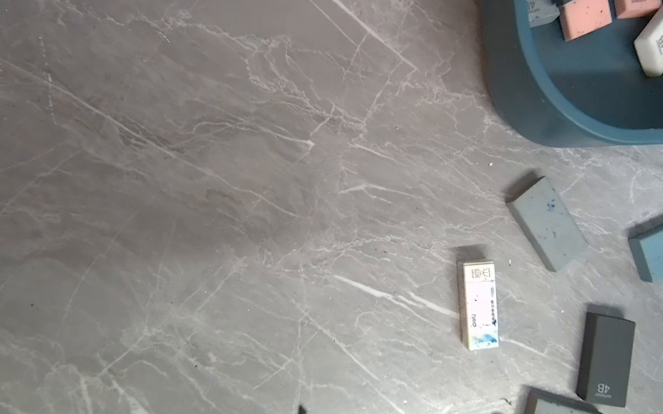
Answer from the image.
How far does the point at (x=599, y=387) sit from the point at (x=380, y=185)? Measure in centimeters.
Roughly 15.8 cm.
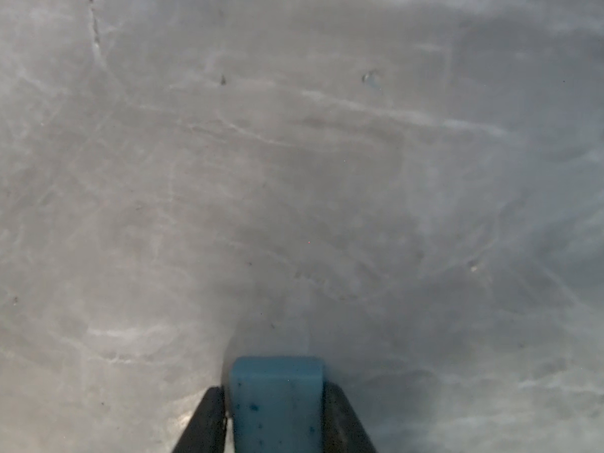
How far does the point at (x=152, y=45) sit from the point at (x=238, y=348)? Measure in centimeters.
Roughly 8.4 cm.
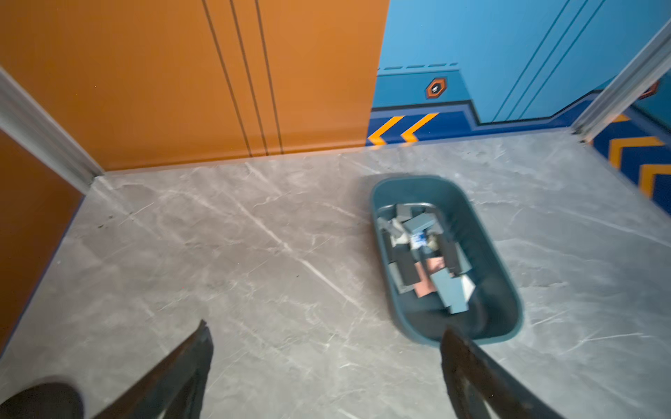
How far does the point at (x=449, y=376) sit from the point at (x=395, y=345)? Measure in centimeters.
Roughly 26.9 cm.
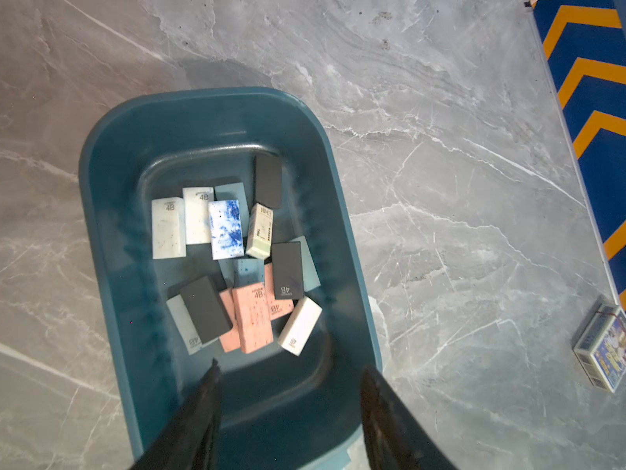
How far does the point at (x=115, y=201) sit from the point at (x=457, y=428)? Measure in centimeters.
Roughly 38.5 cm.
